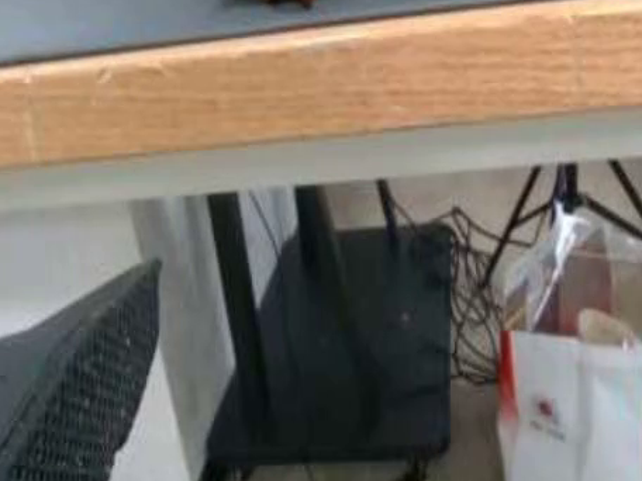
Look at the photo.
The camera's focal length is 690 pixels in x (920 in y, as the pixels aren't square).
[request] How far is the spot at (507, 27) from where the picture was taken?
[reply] 18.2 centimetres
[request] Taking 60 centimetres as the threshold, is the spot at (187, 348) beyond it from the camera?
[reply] yes
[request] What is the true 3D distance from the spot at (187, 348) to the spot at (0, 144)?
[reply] 96.8 centimetres
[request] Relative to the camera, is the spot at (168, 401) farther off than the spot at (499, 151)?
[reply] yes
